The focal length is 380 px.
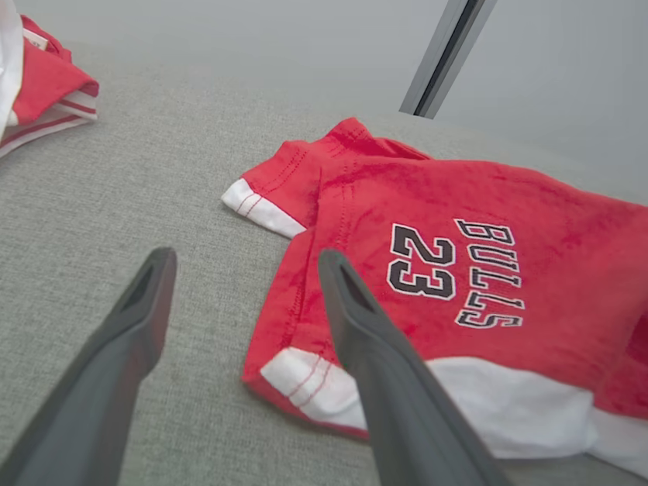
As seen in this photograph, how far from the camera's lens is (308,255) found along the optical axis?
0.606ft

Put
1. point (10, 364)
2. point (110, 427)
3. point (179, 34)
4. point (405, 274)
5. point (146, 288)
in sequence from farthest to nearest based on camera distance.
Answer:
point (179, 34), point (405, 274), point (10, 364), point (146, 288), point (110, 427)

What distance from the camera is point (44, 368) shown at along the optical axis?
4.91 inches

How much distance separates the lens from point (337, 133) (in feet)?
0.930

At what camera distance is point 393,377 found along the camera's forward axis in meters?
0.071

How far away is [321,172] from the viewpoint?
0.224 meters

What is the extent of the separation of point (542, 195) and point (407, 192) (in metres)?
0.071

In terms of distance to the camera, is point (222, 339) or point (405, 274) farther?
point (405, 274)

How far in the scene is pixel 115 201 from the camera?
188 millimetres

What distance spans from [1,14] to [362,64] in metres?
0.584

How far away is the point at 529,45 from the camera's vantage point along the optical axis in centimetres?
67.5

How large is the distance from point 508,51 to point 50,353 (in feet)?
2.560

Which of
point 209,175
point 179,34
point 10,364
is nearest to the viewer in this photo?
point 10,364

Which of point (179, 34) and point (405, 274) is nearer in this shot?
point (405, 274)

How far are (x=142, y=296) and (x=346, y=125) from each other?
0.770 feet

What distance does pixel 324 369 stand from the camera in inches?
5.43

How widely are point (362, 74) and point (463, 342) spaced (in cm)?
61.6

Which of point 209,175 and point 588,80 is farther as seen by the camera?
point 588,80

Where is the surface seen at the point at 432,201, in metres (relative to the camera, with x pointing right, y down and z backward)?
(0.058, -0.022, -0.218)

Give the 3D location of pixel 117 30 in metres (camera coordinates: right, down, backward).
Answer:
(-0.360, -0.377, -0.606)

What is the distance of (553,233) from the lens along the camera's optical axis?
0.213m

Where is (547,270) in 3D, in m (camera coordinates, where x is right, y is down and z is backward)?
(0.107, 0.013, -0.202)

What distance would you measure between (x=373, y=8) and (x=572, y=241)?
1.826ft
